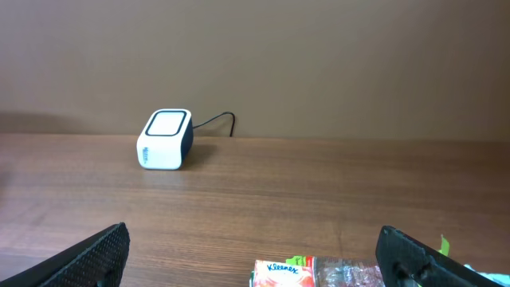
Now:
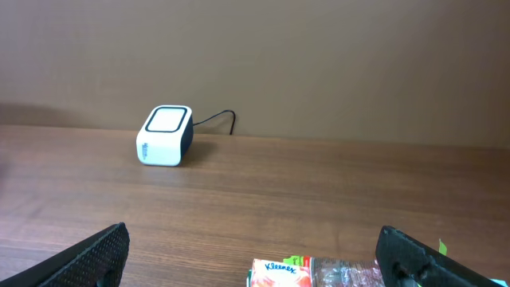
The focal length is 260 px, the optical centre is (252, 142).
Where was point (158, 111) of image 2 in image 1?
[158, 115]
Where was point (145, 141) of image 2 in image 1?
[145, 145]
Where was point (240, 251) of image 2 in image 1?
[242, 253]
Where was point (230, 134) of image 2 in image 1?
[230, 136]
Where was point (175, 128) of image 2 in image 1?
[175, 132]
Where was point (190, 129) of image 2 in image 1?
[190, 132]
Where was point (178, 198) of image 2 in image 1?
[179, 202]
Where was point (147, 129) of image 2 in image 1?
[147, 133]
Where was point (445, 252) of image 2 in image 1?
[447, 248]
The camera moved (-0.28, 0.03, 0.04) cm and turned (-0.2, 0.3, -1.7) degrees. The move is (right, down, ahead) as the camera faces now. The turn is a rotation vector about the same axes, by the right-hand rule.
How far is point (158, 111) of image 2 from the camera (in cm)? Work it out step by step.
Same point in image 1: (158, 115)
Lens distortion: small
With the camera's turn undone = (158, 115) rotated by (0.2, -0.3, 1.7) degrees = (157, 111)
Shift in x = 157 - 158 = -1 px, too small to triangulate
Depth by eye ~ 55.6 cm
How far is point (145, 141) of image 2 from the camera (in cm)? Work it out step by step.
Same point in image 1: (145, 145)
Lens distortion: small
With the camera's turn undone = (145, 145) rotated by (0.2, -0.3, 1.7) degrees = (143, 141)
Shift in x = 143 - 145 = -2 px, too small to triangulate
Depth by eye ~ 49.7 cm
